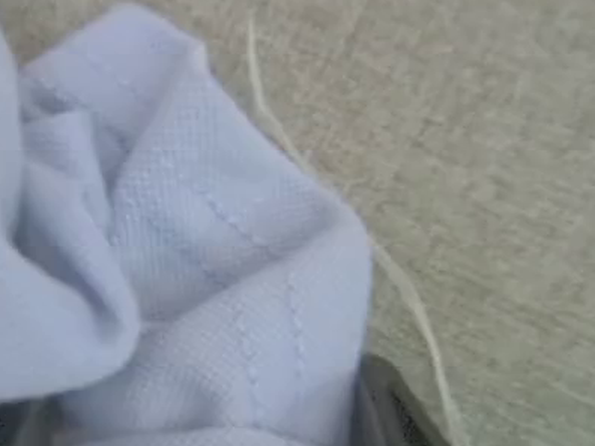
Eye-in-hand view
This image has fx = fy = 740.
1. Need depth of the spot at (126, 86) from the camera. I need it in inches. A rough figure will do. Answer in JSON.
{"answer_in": 4}
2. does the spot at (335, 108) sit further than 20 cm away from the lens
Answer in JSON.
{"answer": false}
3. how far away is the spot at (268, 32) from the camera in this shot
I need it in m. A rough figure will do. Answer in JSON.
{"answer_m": 0.11}
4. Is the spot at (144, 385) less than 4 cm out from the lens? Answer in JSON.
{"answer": false}
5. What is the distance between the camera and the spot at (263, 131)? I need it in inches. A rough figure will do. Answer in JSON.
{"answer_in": 4}
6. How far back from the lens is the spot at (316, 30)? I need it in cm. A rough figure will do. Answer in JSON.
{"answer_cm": 11}
